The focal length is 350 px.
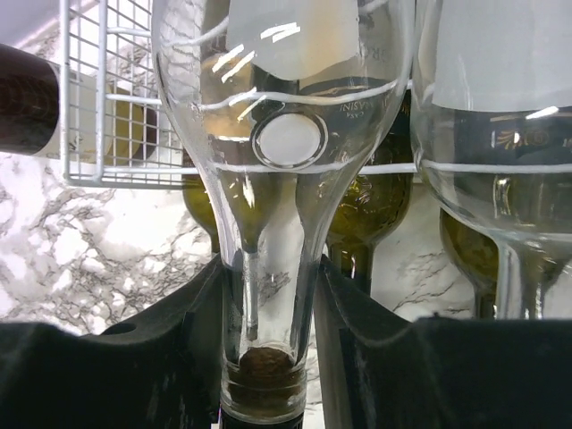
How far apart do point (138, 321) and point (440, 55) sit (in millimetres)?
121

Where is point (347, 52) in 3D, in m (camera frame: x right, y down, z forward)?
(0.018, -0.050, 0.107)

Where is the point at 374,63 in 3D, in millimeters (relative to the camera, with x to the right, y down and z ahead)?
(28, -49, 111)

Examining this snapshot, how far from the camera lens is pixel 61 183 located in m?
0.406

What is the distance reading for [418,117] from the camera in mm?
122

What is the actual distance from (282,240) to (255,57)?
0.058 meters

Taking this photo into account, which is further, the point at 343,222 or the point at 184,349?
the point at 343,222

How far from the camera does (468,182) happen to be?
10.9 centimetres

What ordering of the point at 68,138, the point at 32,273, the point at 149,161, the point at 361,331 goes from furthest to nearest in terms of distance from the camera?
the point at 32,273 → the point at 149,161 → the point at 68,138 → the point at 361,331

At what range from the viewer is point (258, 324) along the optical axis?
12.2 cm

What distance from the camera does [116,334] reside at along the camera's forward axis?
0.070 meters

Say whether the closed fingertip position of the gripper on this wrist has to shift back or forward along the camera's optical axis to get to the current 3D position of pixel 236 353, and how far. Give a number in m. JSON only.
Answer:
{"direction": "back", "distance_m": 0.027}

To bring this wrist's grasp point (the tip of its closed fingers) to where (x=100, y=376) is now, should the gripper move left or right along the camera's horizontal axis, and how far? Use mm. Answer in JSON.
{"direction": "left", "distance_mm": 20}

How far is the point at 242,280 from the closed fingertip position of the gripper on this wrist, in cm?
2.8

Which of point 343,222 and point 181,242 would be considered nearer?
point 343,222

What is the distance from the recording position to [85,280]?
0.395 metres

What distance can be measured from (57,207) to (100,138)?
26.3 cm

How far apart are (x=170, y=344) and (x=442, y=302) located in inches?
9.35

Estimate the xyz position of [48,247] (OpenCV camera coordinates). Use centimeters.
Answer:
(-28.9, 3.6, 41.7)

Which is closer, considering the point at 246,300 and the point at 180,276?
the point at 246,300

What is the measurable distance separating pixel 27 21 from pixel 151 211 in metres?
0.288

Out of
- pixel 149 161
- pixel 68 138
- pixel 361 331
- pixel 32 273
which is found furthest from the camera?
pixel 32 273

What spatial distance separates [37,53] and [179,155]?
0.250 m

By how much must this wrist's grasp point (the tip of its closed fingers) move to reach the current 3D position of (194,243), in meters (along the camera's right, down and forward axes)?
(-0.085, 0.006, 0.189)

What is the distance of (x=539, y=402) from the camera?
0.029 metres

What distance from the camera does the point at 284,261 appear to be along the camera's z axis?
122mm

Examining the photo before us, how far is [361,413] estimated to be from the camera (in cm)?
6.1
